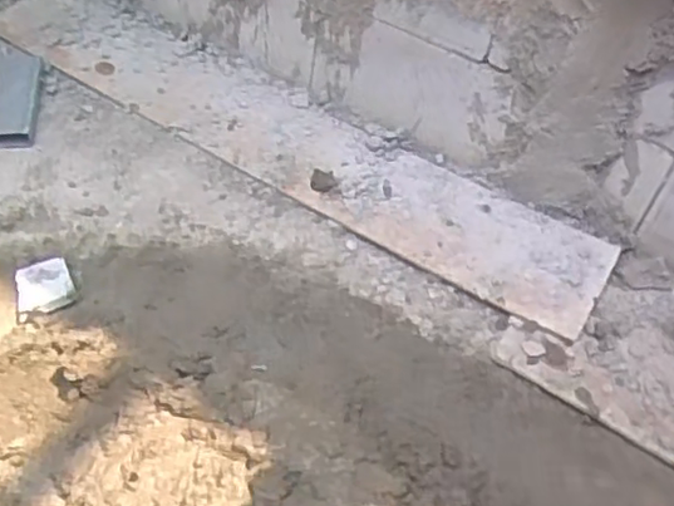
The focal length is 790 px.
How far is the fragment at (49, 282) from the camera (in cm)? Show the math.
Edges: (15, 286), (75, 286)
Physical size ~ 8.3 cm
Apparent size = 75 - 15 = 60 px
Distance = focal length * physical size / apparent size = 790 * 8.3 / 60 = 109.3 cm
